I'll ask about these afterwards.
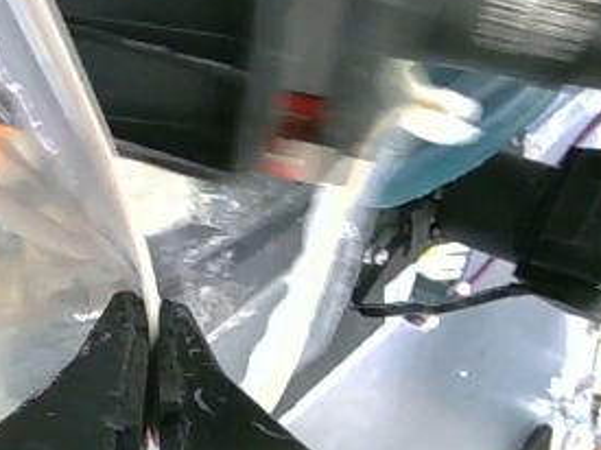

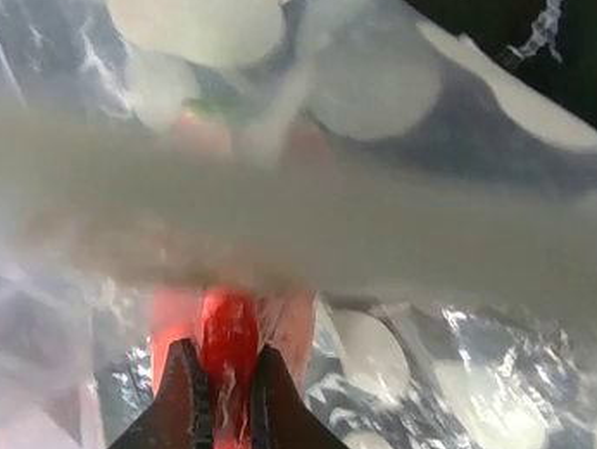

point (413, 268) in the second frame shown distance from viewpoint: 6.6 inches
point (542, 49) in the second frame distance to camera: 4.8 inches
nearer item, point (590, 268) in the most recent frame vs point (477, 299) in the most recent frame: point (590, 268) in the most recent frame
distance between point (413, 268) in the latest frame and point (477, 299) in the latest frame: 0.7 inches
